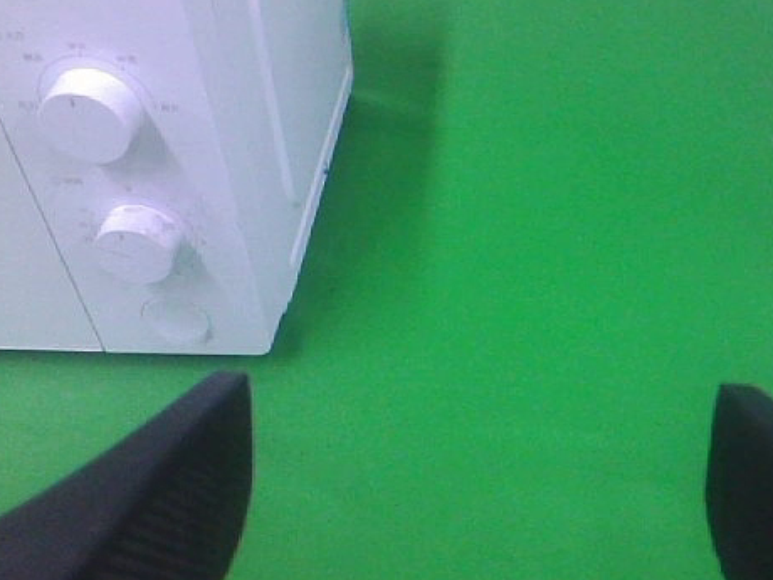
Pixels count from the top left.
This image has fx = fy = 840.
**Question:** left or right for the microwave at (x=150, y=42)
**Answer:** Left

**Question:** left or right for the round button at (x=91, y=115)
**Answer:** Left

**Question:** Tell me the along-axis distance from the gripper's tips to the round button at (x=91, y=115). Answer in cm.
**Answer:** Approximately 23.2 cm

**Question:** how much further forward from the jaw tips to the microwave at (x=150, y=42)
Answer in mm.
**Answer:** Approximately 236 mm

